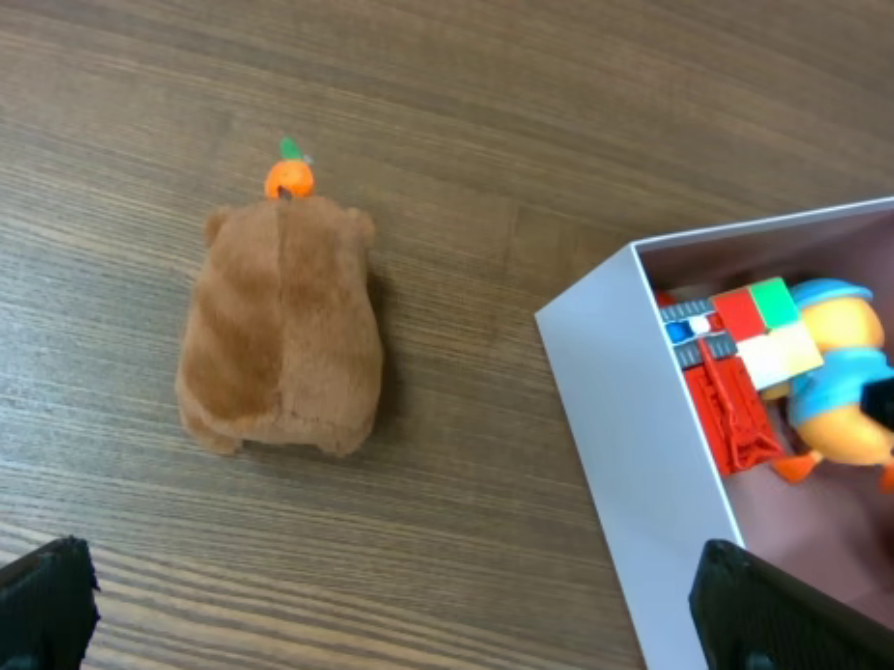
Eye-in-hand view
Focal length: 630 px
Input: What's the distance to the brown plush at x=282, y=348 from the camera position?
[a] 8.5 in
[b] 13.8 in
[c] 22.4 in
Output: [a]
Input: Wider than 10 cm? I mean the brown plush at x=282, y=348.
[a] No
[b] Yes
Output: [a]
